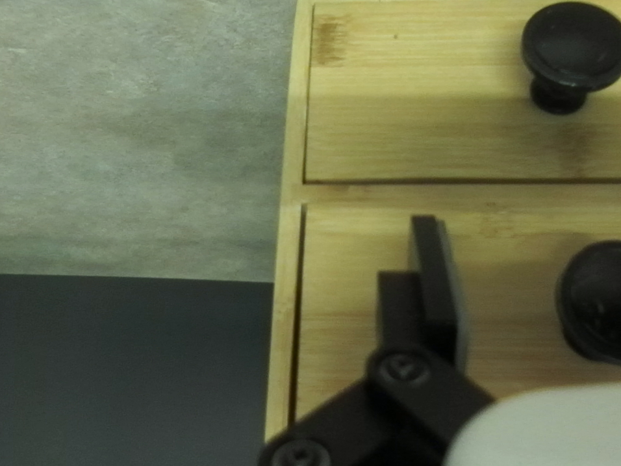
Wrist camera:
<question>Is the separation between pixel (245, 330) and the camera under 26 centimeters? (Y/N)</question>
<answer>N</answer>
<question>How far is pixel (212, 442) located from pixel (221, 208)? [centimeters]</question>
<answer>18.4</answer>
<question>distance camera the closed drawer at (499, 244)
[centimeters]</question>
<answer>19.5</answer>
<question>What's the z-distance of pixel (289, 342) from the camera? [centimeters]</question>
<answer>18.9</answer>
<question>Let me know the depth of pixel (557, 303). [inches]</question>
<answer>6.6</answer>
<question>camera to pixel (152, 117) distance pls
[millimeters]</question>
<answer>327</answer>
